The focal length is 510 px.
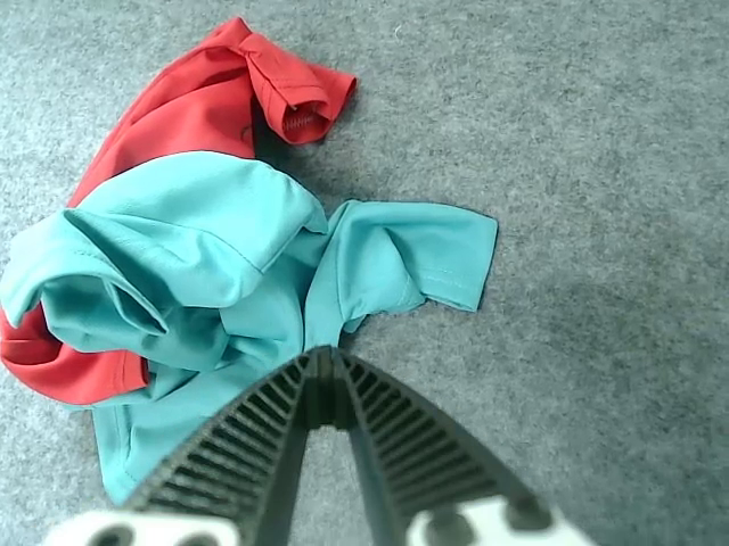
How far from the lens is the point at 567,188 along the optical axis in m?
0.297

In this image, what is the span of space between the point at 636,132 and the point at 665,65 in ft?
0.161

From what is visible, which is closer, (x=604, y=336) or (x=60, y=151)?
(x=604, y=336)

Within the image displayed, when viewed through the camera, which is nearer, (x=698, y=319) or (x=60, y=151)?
(x=698, y=319)

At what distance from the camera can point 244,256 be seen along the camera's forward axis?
230mm

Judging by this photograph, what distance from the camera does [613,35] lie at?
320mm

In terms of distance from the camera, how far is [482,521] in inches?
2.97

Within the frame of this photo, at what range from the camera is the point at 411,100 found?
1.094ft

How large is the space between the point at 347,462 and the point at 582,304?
15.2cm

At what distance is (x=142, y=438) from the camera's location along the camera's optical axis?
283 millimetres

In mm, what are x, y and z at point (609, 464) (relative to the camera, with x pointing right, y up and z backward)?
(121, -93, -253)

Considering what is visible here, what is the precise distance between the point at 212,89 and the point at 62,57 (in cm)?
21.2

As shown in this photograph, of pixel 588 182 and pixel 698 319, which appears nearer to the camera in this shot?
pixel 698 319

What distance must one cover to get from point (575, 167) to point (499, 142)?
4.7cm

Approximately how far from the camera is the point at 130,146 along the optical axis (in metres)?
0.264

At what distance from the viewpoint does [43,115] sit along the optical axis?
0.393m

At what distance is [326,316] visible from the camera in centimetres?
26.9

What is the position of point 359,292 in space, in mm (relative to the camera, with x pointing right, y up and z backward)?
(-2, -10, -269)

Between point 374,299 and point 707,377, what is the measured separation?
0.170 meters

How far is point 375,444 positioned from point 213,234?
168mm

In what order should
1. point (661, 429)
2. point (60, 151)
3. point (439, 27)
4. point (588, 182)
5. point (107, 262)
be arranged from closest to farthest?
1. point (107, 262)
2. point (661, 429)
3. point (588, 182)
4. point (439, 27)
5. point (60, 151)

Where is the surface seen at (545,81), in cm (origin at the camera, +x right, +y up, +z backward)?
(11.3, 12.0, -32.0)

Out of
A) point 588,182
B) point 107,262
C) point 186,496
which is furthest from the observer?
point 588,182
